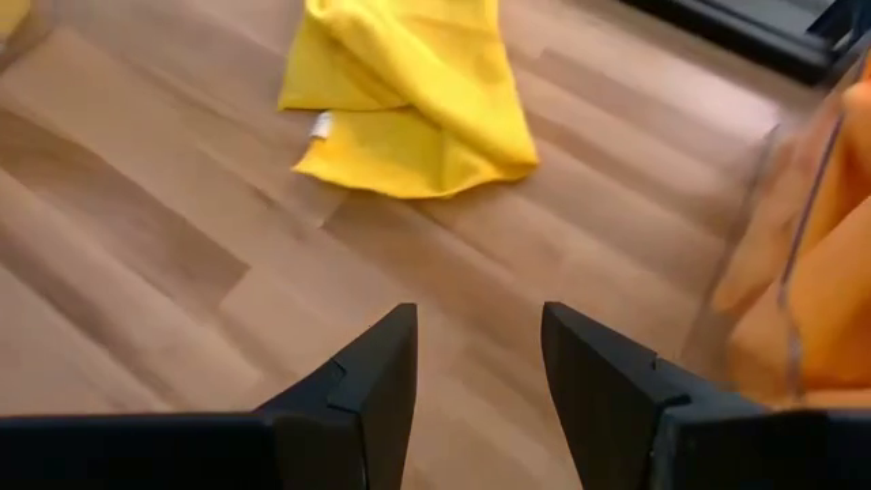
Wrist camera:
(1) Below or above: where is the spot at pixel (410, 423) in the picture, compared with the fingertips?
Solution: below
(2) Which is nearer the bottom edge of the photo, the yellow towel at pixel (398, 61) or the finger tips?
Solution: the finger tips
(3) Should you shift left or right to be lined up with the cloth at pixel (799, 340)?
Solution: right
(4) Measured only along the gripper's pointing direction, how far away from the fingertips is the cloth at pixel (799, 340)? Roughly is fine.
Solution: 64 millimeters
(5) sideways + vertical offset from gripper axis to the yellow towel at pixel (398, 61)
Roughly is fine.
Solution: 40 millimeters left, 67 millimeters up
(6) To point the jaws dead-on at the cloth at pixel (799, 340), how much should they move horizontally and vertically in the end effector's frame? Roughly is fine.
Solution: 141 millimeters right, 47 millimeters down
